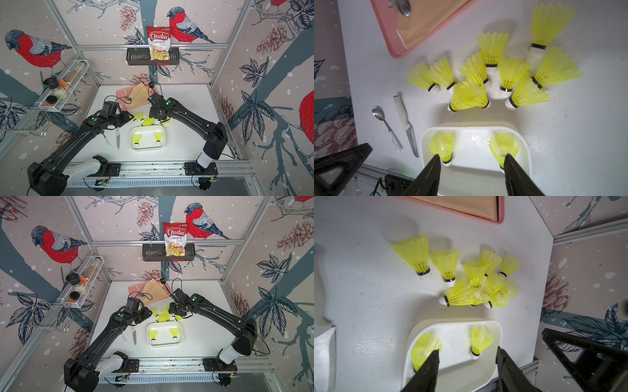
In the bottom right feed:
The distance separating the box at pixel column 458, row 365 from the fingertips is 26 cm.
